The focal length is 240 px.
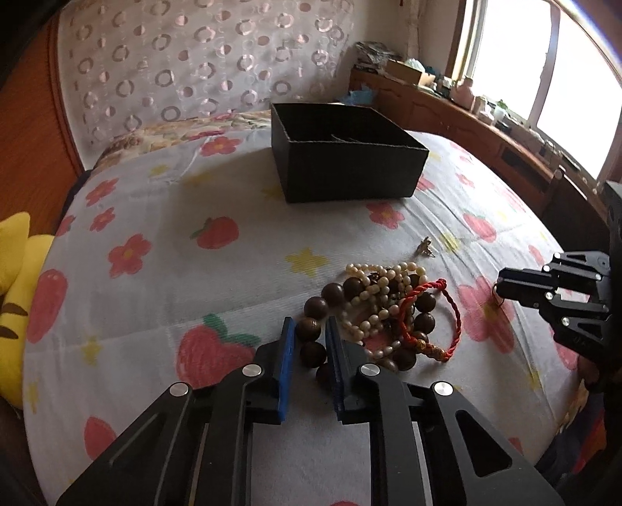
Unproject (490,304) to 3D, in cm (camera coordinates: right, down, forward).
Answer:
(14.7, 3.2, 15.3)

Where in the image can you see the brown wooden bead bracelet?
(311, 331)

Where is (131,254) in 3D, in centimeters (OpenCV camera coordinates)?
(-14.3, -0.8, 15.1)

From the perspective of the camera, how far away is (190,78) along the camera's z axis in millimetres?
1214

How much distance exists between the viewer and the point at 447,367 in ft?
0.398

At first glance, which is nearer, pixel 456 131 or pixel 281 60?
pixel 456 131

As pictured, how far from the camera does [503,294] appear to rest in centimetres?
14.7

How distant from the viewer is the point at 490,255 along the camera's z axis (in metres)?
0.188

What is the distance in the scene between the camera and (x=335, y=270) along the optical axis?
0.160 meters

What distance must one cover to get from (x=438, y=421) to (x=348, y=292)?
3.61 inches

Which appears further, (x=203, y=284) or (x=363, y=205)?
(x=363, y=205)

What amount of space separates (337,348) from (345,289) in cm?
5.2

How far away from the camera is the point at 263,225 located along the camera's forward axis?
180 mm

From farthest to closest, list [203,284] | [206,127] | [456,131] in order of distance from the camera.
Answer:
1. [456,131]
2. [206,127]
3. [203,284]

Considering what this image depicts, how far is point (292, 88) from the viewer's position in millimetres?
1620

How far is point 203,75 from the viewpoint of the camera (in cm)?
124.5

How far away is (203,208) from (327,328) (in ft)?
0.487

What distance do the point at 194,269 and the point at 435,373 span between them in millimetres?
169
